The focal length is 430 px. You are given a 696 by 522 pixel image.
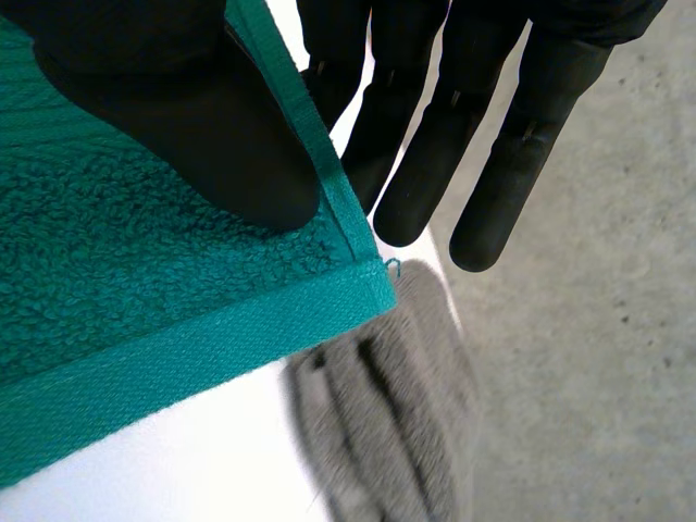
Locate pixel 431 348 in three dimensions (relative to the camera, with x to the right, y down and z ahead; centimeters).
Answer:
(5.9, 6.2, 29.2)

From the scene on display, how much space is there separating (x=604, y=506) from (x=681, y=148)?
0.518m

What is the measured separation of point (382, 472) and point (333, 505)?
0.048 m

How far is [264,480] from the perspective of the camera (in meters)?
0.211

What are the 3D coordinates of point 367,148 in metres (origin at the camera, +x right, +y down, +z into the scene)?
(0.007, -0.035, 0.137)

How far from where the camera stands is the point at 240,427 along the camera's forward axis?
0.206 m

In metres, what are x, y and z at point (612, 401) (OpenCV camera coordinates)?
(0.370, 0.199, 0.585)

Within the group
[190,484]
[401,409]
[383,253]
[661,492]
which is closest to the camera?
[190,484]

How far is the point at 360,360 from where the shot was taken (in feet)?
0.739

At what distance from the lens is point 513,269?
584 millimetres

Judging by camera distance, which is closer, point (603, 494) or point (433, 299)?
point (433, 299)

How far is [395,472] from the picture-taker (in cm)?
22.6

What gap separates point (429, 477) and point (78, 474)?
0.164 meters

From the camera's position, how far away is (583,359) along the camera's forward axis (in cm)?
58.3

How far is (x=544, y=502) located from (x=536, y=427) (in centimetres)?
13.8

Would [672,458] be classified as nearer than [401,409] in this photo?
No

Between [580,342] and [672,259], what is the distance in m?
0.151

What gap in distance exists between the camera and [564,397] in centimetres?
60.9

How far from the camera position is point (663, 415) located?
56.4 cm

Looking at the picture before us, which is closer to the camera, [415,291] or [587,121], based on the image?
[415,291]

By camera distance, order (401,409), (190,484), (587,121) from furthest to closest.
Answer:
(587,121) → (401,409) → (190,484)

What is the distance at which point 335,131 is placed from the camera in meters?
0.394

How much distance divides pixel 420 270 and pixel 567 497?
0.536 meters
